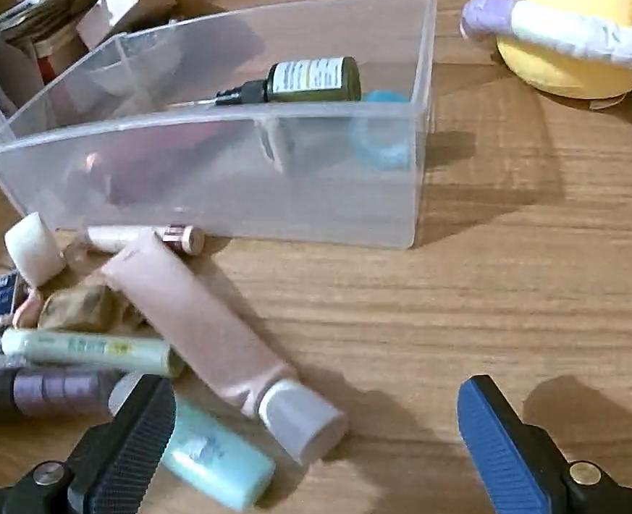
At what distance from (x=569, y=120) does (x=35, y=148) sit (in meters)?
0.323

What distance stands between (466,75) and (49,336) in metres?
0.325

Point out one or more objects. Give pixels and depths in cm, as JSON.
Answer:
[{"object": "dark purple stick", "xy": [31, 394], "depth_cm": 15.1}, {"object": "teal bottle", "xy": [217, 457], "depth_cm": 13.3}, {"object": "pink tube", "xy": [205, 323], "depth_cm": 16.8}, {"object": "pale green tube", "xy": [82, 351], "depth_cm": 17.3}, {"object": "white roll", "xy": [31, 247], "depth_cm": 20.9}, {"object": "dark dropper bottle", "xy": [300, 80], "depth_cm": 25.3}]

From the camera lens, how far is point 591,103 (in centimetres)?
25.2

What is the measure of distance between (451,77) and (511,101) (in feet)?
0.186

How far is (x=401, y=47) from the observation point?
0.277 metres

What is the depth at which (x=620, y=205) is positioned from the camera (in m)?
0.192

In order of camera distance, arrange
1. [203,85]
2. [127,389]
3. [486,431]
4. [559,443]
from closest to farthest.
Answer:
[486,431]
[559,443]
[127,389]
[203,85]

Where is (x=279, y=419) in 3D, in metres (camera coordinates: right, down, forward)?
(-0.011, 0.051, 0.135)

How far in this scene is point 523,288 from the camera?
172 mm

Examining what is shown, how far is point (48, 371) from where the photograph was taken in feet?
0.527

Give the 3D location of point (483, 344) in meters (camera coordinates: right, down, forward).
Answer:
(0.063, 0.033, 0.158)

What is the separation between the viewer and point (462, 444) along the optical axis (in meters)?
0.134

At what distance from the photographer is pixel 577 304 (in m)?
0.160

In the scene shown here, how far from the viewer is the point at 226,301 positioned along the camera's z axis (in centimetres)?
19.7

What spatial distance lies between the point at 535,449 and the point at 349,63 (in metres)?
0.238

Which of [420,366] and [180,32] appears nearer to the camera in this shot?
[420,366]

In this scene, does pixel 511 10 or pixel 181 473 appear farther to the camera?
pixel 511 10
